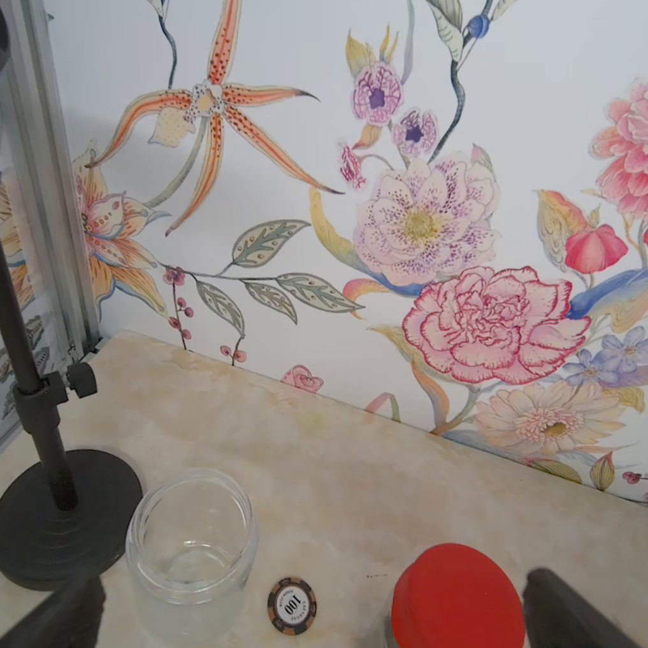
Determine the displacement, expressed in the gripper frame, that brings the fingertips to the round poker chip.
A. left 0.017 m, down 0.235 m, forward 0.163 m
B. left 0.017 m, up 0.235 m, forward 0.163 m
A
You're trying to reach the red cap. Move left or right?
A. left
B. right
B
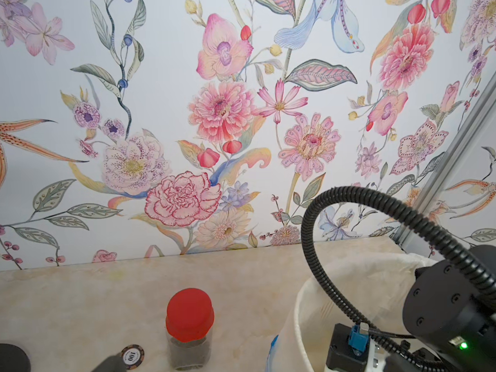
You're trying to reach the round poker chip. Move left or right?
A. left
B. right
A
